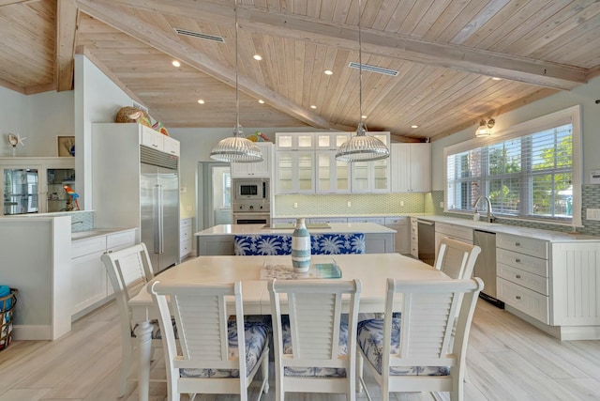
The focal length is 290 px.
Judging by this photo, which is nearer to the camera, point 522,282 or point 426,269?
point 426,269

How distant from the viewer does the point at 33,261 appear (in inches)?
100

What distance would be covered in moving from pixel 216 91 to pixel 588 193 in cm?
509

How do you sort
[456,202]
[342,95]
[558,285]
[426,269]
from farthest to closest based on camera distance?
[456,202]
[342,95]
[558,285]
[426,269]

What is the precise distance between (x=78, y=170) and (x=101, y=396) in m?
2.98

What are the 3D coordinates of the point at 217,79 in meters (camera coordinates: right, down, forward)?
(-1.35, -1.97, 4.71)

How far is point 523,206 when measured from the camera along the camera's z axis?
3.47 metres

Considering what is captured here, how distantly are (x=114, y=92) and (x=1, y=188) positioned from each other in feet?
6.64

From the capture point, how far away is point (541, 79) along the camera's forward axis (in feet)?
8.85

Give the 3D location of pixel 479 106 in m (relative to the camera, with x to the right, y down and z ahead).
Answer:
(2.32, -1.21, 3.74)

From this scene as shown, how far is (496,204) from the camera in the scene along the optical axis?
400 centimetres

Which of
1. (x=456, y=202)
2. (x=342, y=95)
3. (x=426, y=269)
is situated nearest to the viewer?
(x=426, y=269)

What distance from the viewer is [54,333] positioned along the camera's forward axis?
2566mm

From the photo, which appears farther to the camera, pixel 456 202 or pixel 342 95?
pixel 456 202

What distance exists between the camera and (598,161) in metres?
2.57

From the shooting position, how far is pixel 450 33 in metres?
2.40

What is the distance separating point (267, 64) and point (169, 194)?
2686 millimetres

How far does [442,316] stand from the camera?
1.23m

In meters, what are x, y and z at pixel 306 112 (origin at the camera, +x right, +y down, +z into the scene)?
(0.11, -1.62, 5.31)

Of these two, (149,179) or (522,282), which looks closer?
(522,282)

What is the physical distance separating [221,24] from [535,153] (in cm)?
372

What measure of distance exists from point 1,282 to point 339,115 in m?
4.85

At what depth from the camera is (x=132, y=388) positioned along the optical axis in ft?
6.23
